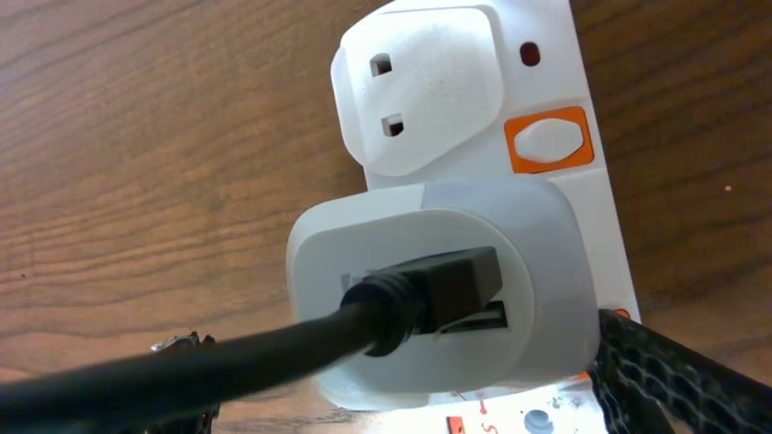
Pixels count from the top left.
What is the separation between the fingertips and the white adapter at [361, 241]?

Approx. 0.031m

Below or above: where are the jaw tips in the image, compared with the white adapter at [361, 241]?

Below

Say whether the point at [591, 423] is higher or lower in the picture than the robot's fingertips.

Lower

